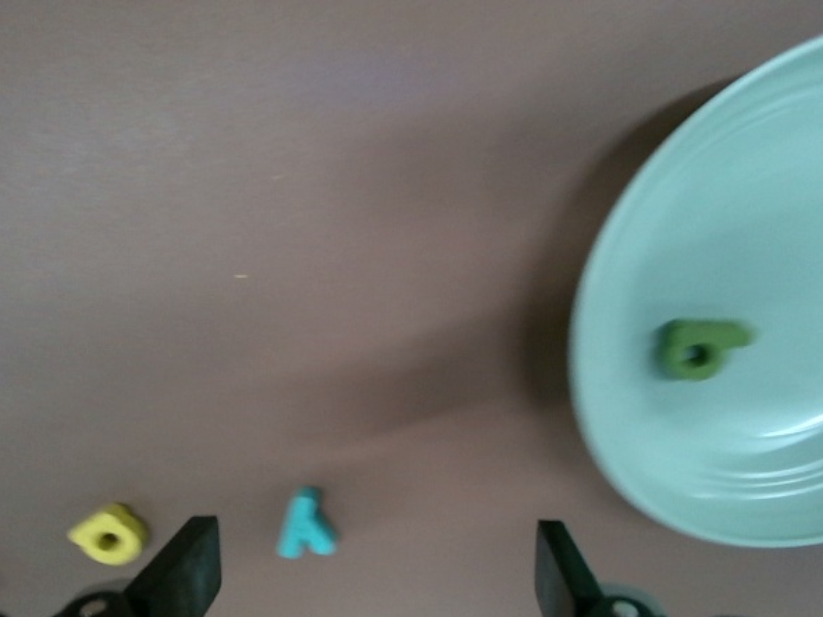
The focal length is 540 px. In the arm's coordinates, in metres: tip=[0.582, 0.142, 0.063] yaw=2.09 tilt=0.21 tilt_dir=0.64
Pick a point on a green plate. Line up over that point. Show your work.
Green plate: at (748, 457)
Where the gripper would land: (386, 424)
Error right in the image ≈ 0.159 m
Error up in the image ≈ -0.017 m
Image right, in the arm's axes = (cos(yaw), sin(yaw)) = (cos(2.09), sin(2.09)) = (-0.496, 0.868)
Image up, in the arm's axes = (-sin(yaw), cos(yaw)) = (-0.868, -0.496)
Move = error right × image right + error up × image up = 0.159 × (-0.496, 0.868) + (-0.017) × (-0.868, -0.496) = (-0.064, 0.146) m
New position = tip + move = (0.582, 0.142) + (-0.064, 0.146) = (0.518, 0.288) m
Length of the move = √((-0.064)² + 0.146²) = 0.159 m
Lined up before the move (within 0.02 m)? 0.159 ≥ 0.02, so no
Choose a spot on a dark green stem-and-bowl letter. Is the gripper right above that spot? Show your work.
Dark green stem-and-bowl letter: at (697, 348)
Where the gripper would land: (386, 424)
Error right in the image ≈ 0.125 m
Error up in the image ≈ 0.036 m
Image right, in the arm's axes = (cos(yaw), sin(yaw)) = (cos(2.09), sin(2.09)) = (-0.496, 0.868)
Image up, in the arm's axes = (-sin(yaw), cos(yaw)) = (-0.868, -0.496)
Move = error right × image right + error up × image up = 0.125 × (-0.496, 0.868) + 0.036 × (-0.868, -0.496) = (-0.093, 0.091) m
New position = tip + move = (0.582, 0.142) + (-0.093, 0.091) = (0.489, 0.233) m
Length of the move = √((-0.093)² + 0.091²) = 0.130 m
Lined up (within 0.02 m)? 0.130 ≥ 0.02, so no
